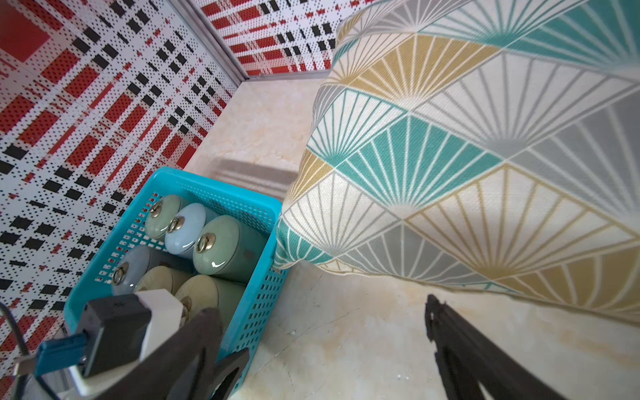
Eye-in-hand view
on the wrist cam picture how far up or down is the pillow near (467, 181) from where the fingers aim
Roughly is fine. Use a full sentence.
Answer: The up/down offset of the pillow from the tool axis, in the gripper's own frame, is 39 millimetres up.
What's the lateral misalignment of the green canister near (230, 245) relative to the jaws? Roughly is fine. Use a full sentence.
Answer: Seen from the wrist camera, the green canister near (230, 245) is offset from the fingertips by 119 millimetres to the left.
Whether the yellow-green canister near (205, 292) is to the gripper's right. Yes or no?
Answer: No
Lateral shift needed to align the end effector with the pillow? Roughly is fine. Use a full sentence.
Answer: The TCP must translate sideways to align with the pillow, by 83 millimetres to the right.
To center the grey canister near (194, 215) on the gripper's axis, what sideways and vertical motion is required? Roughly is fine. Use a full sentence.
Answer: To center the grey canister near (194, 215) on the tool axis, the gripper moves 188 millimetres to the left and 81 millimetres down.
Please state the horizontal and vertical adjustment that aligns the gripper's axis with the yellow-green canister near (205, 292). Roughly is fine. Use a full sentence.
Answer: In the end effector's frame, pointing the fingers straight at the yellow-green canister near (205, 292) calls for a shift of 139 millimetres to the left and 125 millimetres down.
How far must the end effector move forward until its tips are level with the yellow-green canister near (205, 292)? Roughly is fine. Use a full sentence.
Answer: The gripper's remaining advance to be level with the yellow-green canister near (205, 292) is 127 millimetres.
